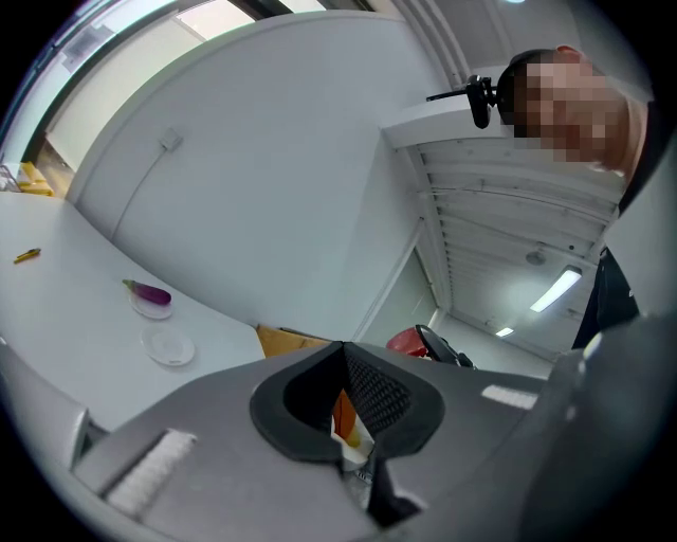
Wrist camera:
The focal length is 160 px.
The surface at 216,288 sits 70.5 cm from the camera.
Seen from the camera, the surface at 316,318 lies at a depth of 120.8 cm.
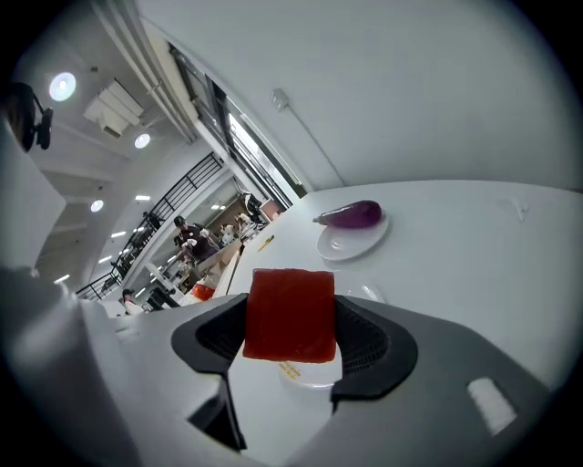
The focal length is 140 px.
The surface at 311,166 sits 77.4 cm from the camera.
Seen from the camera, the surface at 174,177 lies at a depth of 424.5 cm.
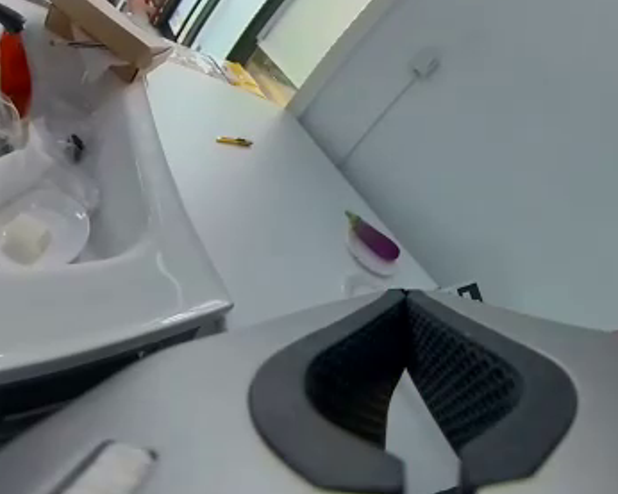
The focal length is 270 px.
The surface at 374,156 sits 93.2 cm from the camera.
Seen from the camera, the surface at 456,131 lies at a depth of 73.3 cm.
